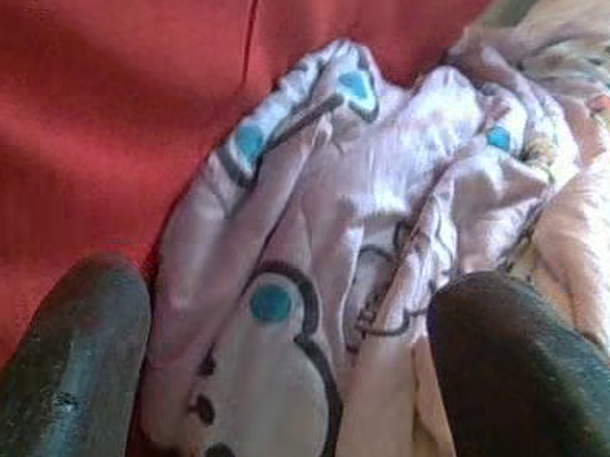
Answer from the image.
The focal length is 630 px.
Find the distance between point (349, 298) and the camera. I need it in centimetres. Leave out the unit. 42.3
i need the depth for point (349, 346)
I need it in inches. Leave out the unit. 16.3
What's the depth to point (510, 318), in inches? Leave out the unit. 3.3
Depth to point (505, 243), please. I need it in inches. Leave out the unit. 18.6
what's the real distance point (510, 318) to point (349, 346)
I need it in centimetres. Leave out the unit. 33.6
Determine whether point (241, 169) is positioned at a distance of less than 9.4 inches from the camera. No.
